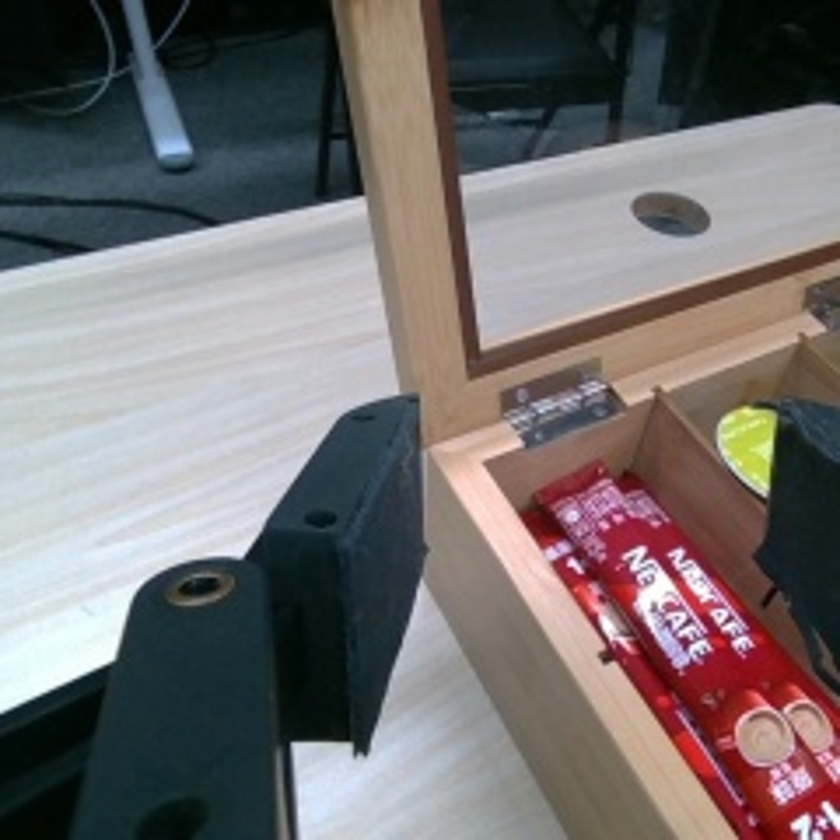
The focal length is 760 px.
The direction the box near [719, 341] must move sideways to be horizontally centred in the image is left.
Taking the hinge near [558, 404] as reference, the box near [719, 341] appears on the right side in the photo.
